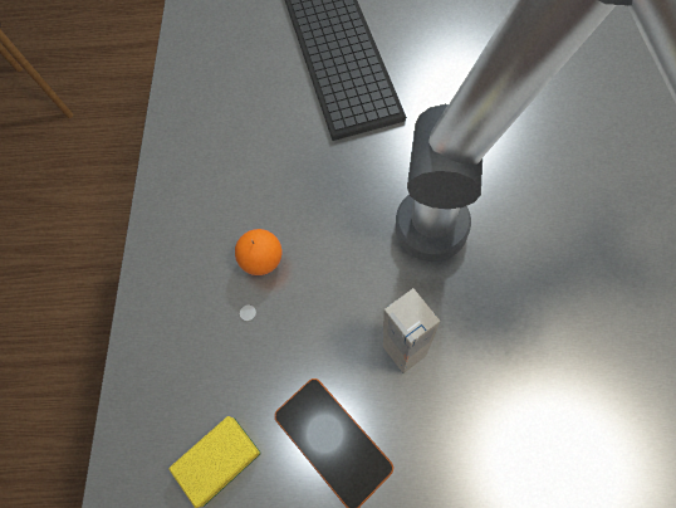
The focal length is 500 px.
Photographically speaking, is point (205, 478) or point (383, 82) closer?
point (205, 478)

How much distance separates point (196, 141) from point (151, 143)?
7.7 centimetres

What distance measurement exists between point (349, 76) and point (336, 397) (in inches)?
21.24

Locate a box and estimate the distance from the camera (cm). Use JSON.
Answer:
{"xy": [408, 330], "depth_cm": 51.8}

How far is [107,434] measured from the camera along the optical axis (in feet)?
2.21

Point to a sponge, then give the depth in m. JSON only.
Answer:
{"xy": [214, 462], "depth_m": 0.623}

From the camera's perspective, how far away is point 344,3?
935mm

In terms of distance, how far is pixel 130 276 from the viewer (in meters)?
0.76

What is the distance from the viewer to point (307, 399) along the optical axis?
663 millimetres

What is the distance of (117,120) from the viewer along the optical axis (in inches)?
81.02

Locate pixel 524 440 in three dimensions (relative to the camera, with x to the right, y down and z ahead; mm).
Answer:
(238, 237, 629)

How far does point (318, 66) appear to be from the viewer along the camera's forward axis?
0.88 m

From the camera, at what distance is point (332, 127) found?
82.7cm

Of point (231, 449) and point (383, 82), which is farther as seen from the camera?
point (383, 82)

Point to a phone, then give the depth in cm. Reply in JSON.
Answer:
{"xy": [333, 444], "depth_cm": 63.9}

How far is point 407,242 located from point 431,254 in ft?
0.13

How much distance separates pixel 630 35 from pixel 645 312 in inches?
20.58

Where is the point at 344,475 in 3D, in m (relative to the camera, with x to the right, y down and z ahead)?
(0.009, 0.275, 0.623)

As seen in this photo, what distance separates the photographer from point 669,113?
0.81 metres

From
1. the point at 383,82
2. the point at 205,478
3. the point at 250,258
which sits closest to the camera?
the point at 205,478

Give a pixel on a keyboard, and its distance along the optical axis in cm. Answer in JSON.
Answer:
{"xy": [342, 59], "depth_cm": 88.0}
